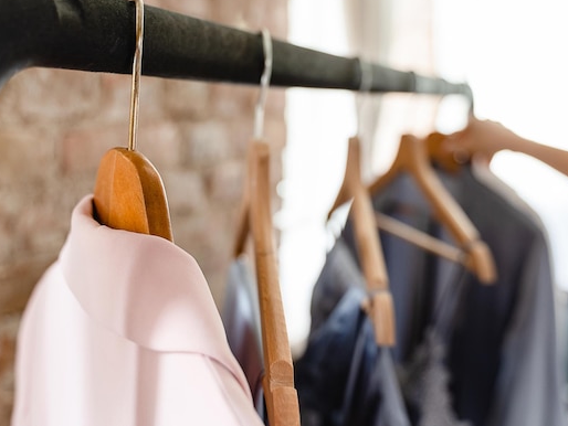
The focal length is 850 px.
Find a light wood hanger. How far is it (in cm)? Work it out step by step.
Pixel: (368, 234)
Opposite edges: (357, 60), (381, 344)
Apparent span = sqrt((381 - 357)^2 + (344 - 60)^2) = 285 px
True span: about 22.0 cm
Depth = focal length * true span / apparent span = 850 * 22.0 / 285 = 65.6 cm
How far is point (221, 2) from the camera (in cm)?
87.9
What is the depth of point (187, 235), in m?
0.861
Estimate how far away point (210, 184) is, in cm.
89.0
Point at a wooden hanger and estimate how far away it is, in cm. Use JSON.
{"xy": [133, 173], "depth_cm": 43.5}
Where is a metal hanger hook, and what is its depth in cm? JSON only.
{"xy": [136, 71], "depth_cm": 42.2}
